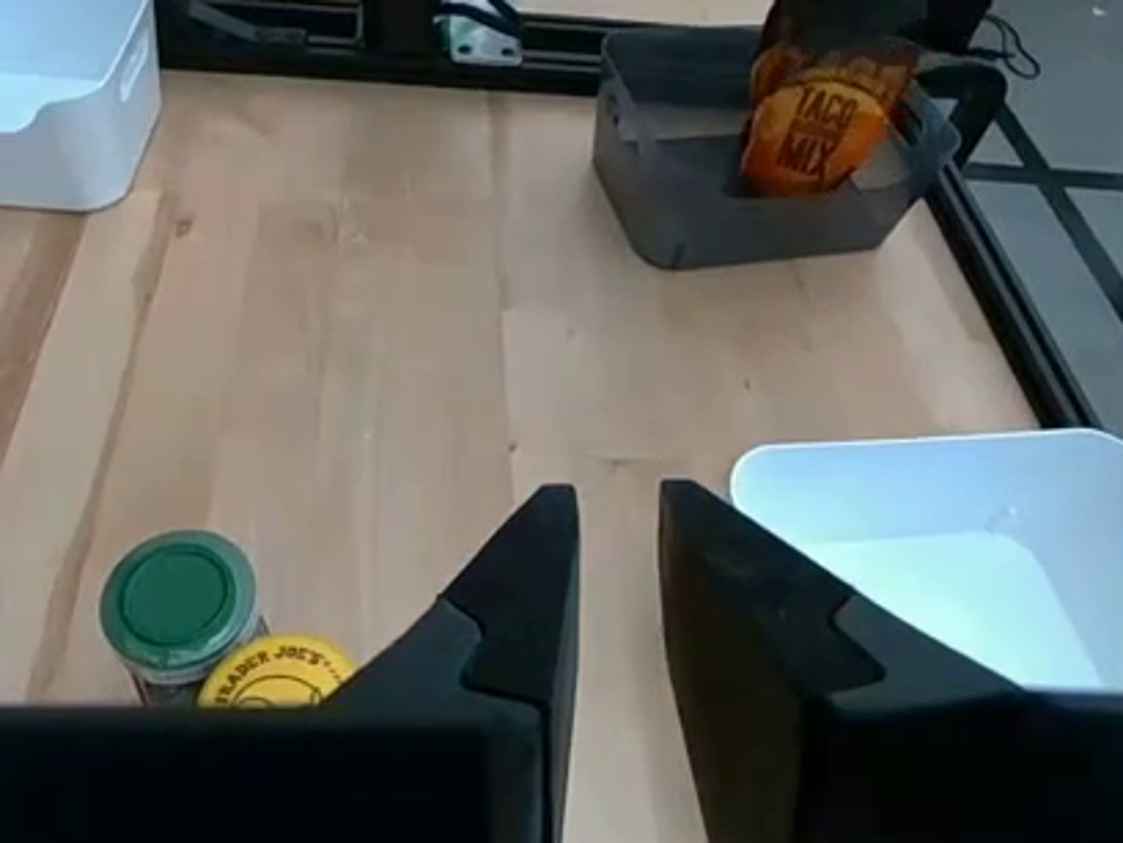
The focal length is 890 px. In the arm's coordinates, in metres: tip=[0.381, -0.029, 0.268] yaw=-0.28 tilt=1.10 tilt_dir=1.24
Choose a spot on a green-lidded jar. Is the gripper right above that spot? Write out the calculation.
Green-lidded jar: pixel (177, 597)
Where the gripper would land: below the image
Gap right in the image ≈ -0.101 m
Gap up in the image ≈ 0.068 m
Image right, in the arm's axes = (cos(yaw), sin(yaw)) = (cos(-0.28), sin(-0.28)) = (0.961, -0.276)
Image up, in the arm's axes = (-sin(yaw), cos(yaw)) = (0.276, 0.961)
Move = gap right × image right + gap up × image up = -0.101 × (0.961, -0.276) + 0.068 × (0.276, 0.961) = (-0.078, 0.093) m
Target = tip + move = (0.381, -0.029) + (-0.078, 0.093) = (0.303, 0.064) m
Distance to move = √((-0.078)² + 0.093²) = 0.121 m
Lined up (within 0.02 m)? 0.121 ≥ 0.02, so no
